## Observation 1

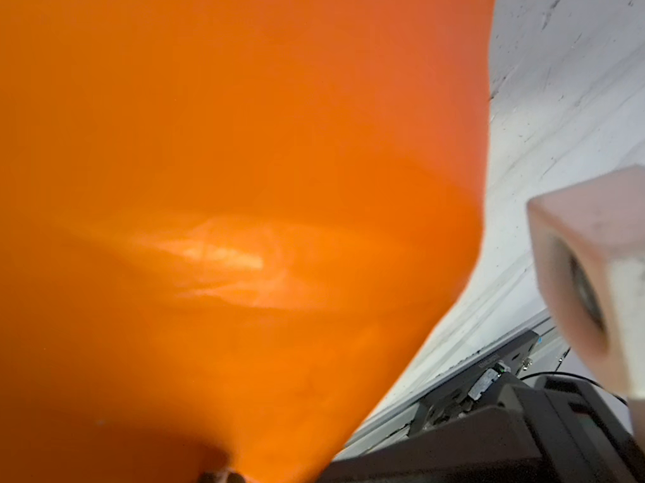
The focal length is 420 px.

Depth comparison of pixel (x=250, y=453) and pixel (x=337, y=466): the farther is pixel (x=337, y=466).
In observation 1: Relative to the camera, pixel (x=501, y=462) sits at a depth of 12.7 cm.
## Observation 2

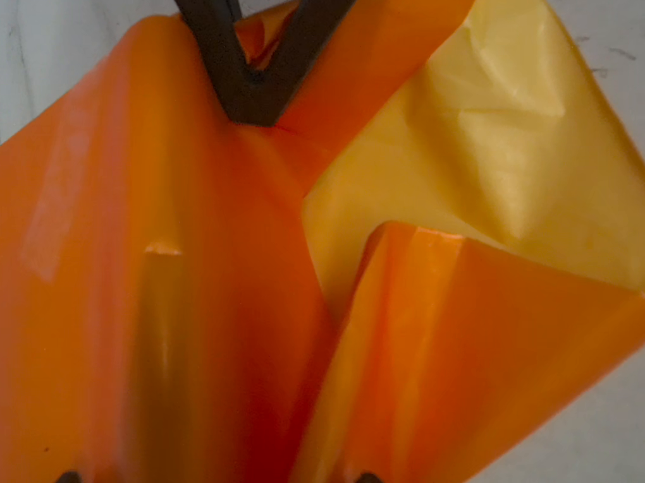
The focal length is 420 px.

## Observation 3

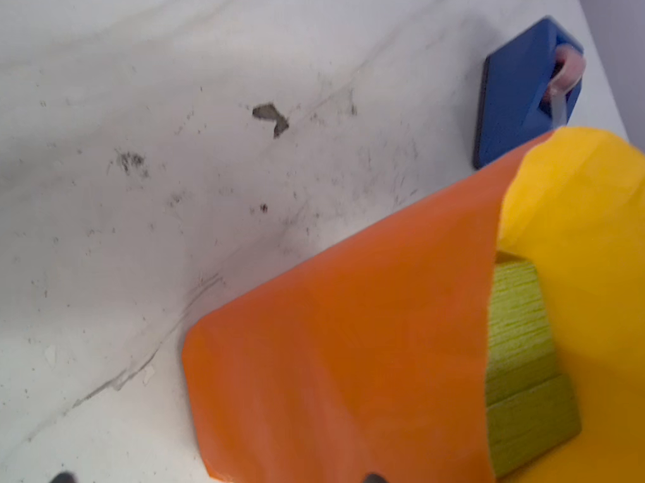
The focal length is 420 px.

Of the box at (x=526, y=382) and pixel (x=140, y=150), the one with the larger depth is pixel (x=140, y=150).
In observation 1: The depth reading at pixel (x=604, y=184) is 9.4 cm.
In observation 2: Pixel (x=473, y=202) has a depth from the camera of 12.1 cm.
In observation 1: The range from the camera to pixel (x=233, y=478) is 8.6 cm.
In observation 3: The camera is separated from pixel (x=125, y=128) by 26.4 cm.
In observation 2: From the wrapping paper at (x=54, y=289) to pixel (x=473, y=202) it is 11.2 cm.
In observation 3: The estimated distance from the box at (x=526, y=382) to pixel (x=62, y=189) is 26.0 cm.
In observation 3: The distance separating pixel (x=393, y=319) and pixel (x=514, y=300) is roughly 11.3 cm.
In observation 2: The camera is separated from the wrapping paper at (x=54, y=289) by 10.1 cm.
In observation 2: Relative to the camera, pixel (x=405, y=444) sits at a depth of 11.6 cm.
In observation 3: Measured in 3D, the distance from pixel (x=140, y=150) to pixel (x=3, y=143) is 8.2 cm.
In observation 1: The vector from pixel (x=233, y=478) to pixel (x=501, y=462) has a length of 7.8 cm.
